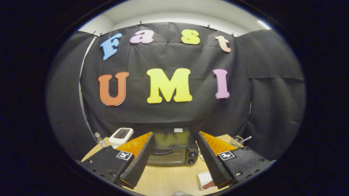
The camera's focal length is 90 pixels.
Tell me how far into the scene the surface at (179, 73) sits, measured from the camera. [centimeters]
Estimated at 65.9 centimeters.
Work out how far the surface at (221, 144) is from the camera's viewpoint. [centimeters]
Around 8.8 centimeters.
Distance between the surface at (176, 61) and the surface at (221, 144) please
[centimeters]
Just about 70.3 centimeters.
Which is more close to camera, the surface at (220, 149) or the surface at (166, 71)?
The surface at (220, 149).
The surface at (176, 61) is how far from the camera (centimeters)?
Maybe 64.8 centimeters.
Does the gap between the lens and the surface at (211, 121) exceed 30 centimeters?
yes
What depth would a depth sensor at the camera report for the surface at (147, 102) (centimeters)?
The depth is 63.1 centimeters.
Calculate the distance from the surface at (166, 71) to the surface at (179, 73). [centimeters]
That's roughly 10.6 centimeters.
